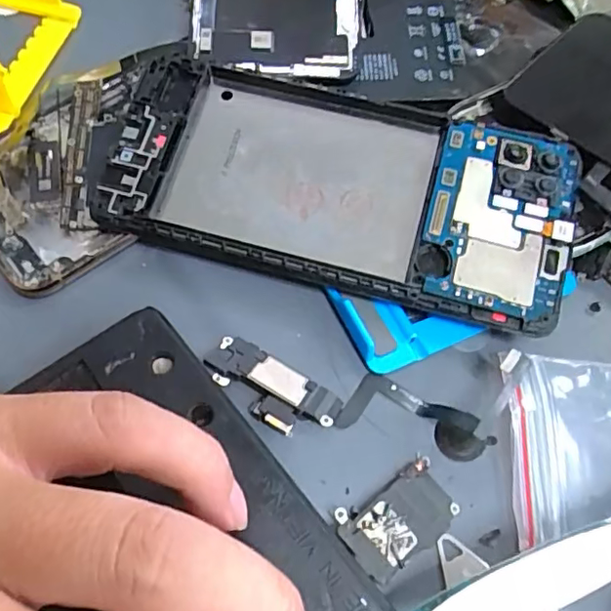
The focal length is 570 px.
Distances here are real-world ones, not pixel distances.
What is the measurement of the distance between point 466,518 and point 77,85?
0.209 meters

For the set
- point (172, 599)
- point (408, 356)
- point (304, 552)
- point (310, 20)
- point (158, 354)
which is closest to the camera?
point (172, 599)

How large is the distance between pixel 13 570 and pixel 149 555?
24 mm

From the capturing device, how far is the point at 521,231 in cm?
19.0

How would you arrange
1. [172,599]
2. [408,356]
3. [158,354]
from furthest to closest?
1. [408,356]
2. [158,354]
3. [172,599]

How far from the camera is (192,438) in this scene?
13.0cm

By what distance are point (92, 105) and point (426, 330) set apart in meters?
0.152

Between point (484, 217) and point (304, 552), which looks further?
point (484, 217)

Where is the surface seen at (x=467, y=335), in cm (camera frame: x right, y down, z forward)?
(5.4, 1.0, 19.3)

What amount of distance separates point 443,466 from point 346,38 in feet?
0.545

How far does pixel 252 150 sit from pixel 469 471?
0.130 m

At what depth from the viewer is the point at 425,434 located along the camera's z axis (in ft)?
0.583

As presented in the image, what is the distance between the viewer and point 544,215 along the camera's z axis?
0.194 m

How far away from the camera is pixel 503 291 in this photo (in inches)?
7.17

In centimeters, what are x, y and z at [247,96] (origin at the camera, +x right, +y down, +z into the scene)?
(-2.2, -7.8, 21.5)

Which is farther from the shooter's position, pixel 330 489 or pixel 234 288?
pixel 234 288

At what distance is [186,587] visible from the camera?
0.316 ft

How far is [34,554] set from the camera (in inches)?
3.68

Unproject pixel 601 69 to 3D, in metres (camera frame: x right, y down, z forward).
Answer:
(0.166, -0.132, 0.331)

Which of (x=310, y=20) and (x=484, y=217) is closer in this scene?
(x=484, y=217)

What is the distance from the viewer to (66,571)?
0.093m

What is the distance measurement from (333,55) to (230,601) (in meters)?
0.196

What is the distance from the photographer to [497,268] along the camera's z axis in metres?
0.185
